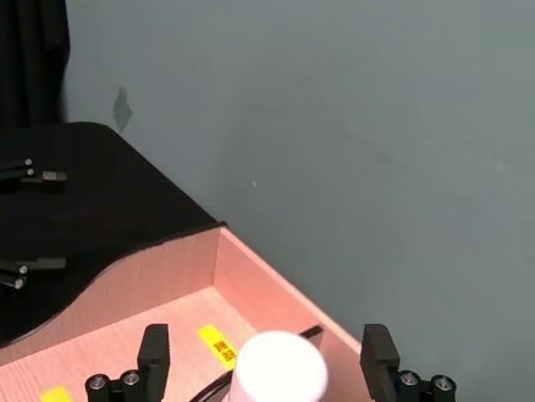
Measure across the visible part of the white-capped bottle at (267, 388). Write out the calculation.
Actual size ≈ 3.4 cm
Edge pixels: (230, 383), (323, 397)
Size in the image = √((323 − 230)² + (397 − 383)²) = 94 px
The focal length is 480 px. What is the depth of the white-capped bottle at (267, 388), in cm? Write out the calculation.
Depth = focal length × actual size ÷ size in the image = 480 × 3.4 ÷ 94 = 17.4 cm
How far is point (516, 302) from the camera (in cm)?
33.2
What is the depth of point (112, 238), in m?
0.55
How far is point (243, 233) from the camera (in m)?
0.58
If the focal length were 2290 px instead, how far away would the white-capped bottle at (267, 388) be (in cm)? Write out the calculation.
Depth = focal length × actual size ÷ size in the image = 2290 × 3.4 ÷ 94 = 82.8 cm
